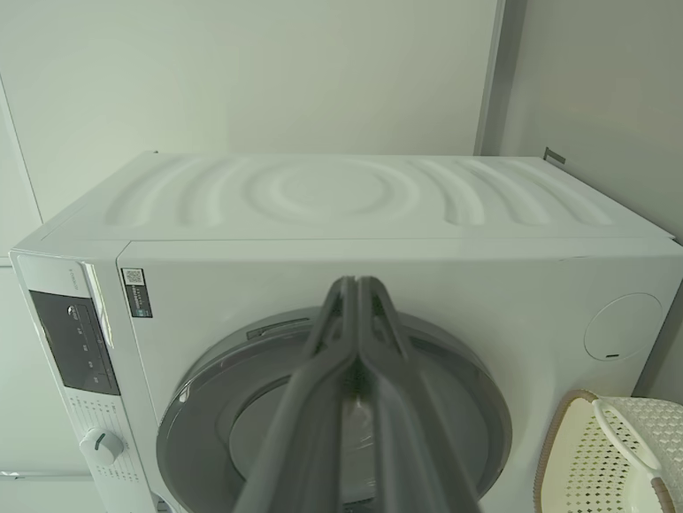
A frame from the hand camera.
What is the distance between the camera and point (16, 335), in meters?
Roughly 1.227 m.
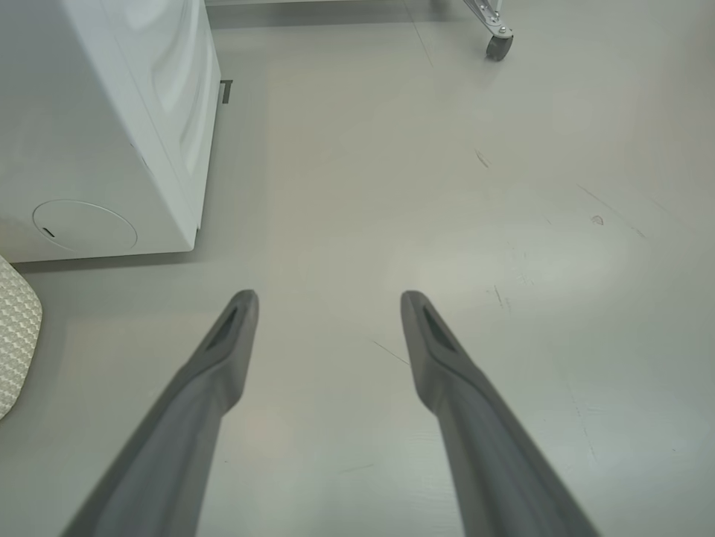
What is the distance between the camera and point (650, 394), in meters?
Roughly 0.465 m.
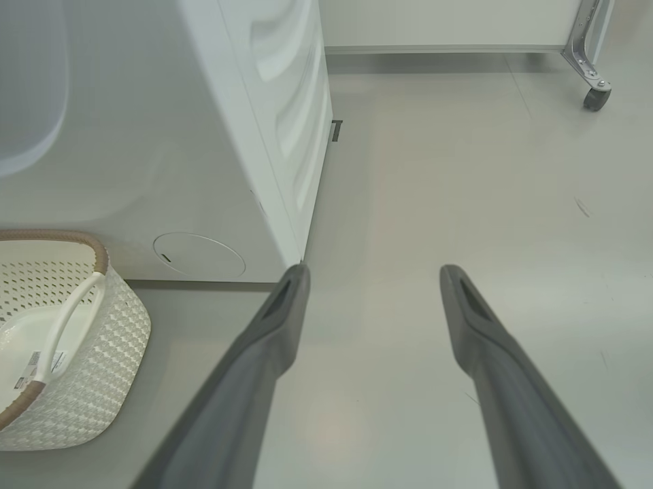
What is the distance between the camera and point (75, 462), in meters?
Roughly 0.389 m.
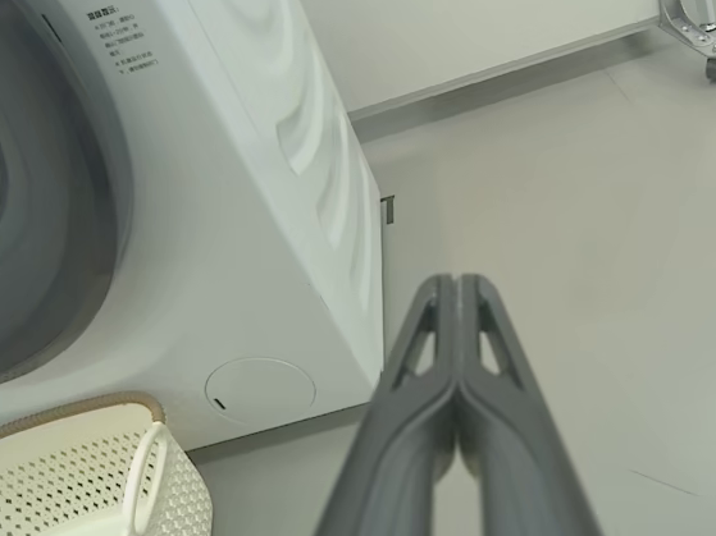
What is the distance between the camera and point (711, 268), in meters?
Roughly 0.692 m.
